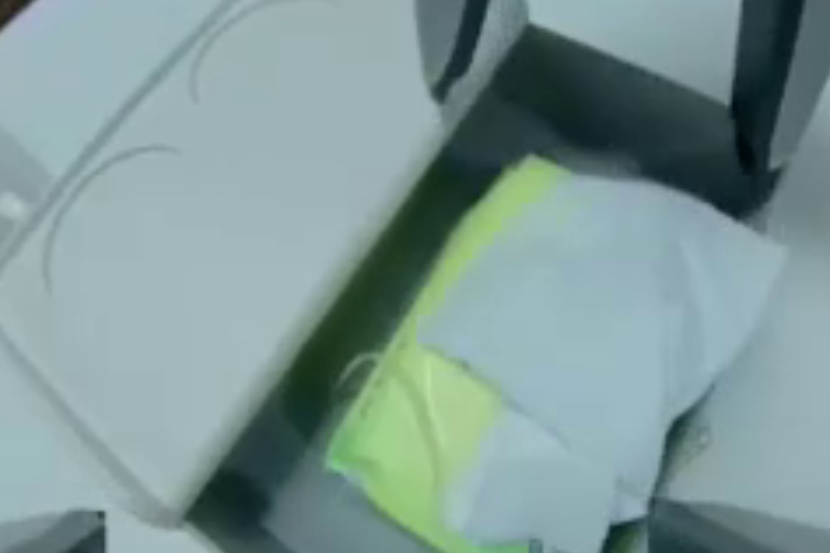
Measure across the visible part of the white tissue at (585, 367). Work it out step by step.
Physical size: about 7.5 cm
Opposite edges: (453, 286), (674, 421)
Apparent size = sqrt((674 - 453)^2 + (421 - 286)^2) = 259 px
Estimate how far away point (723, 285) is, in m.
0.146
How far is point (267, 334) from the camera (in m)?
0.174
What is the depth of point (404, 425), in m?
0.154
